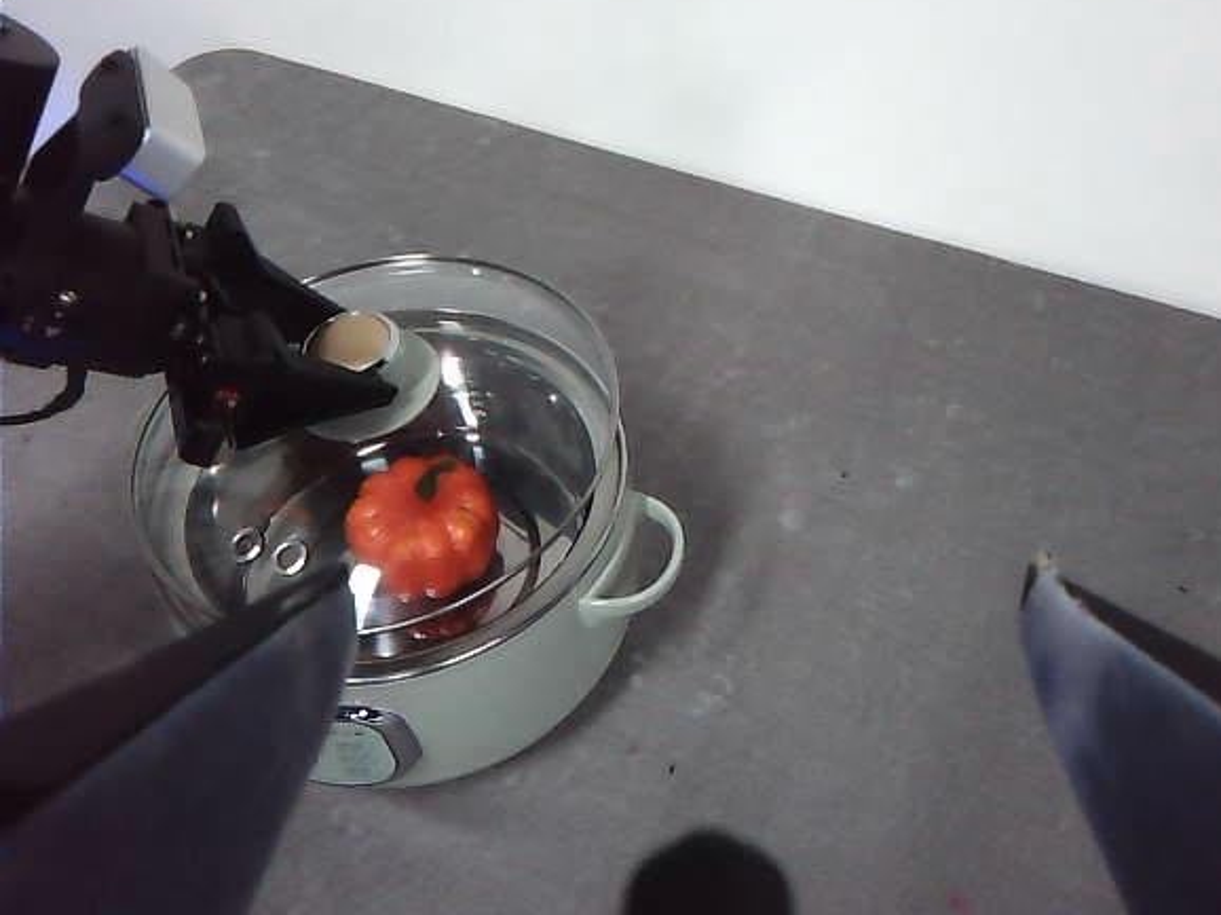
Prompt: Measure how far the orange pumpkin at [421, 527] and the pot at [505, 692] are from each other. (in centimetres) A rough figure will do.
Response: 10 centimetres.

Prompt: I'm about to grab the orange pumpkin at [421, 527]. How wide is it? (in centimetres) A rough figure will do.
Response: 7 centimetres.

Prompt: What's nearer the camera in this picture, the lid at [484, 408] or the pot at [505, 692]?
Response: The pot.

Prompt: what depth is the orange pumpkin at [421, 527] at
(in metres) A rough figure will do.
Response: 0.50 metres.

